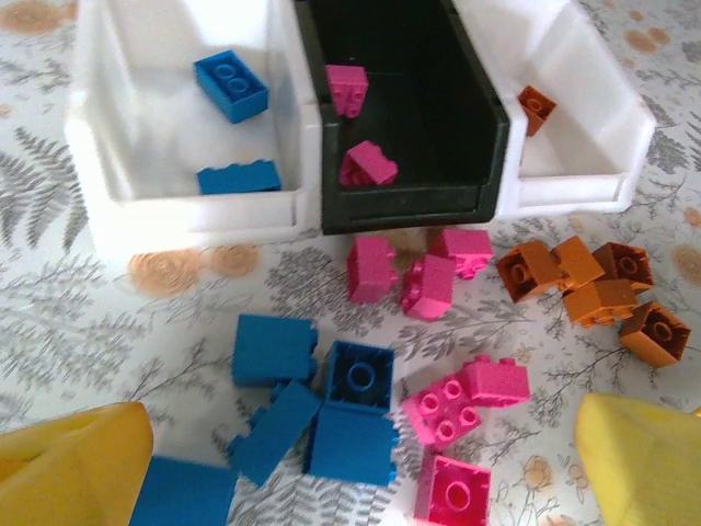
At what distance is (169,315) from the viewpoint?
0.245 meters

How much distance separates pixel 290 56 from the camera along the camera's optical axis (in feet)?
0.816

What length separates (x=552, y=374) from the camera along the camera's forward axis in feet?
0.918

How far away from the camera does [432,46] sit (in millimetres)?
326

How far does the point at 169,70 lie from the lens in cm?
32.1

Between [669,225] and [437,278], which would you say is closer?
[437,278]

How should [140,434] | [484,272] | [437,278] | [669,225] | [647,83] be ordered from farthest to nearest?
1. [647,83]
2. [669,225]
3. [484,272]
4. [437,278]
5. [140,434]

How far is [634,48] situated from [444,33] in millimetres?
326

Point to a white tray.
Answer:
(581, 144)

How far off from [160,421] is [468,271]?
20.4 cm

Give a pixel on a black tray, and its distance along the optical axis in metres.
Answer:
(438,132), 0.329 metres

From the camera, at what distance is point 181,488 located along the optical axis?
18.2cm

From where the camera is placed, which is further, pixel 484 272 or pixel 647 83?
pixel 647 83

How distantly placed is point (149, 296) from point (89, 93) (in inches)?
4.35

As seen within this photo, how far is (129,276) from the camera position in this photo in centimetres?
25.0

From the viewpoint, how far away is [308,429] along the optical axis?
232mm

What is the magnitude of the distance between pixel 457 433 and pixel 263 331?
4.62 inches

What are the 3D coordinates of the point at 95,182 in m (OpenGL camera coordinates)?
(-0.129, 0.040, -0.211)

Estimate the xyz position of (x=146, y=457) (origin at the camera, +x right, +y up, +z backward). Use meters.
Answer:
(-0.047, -0.043, -0.094)
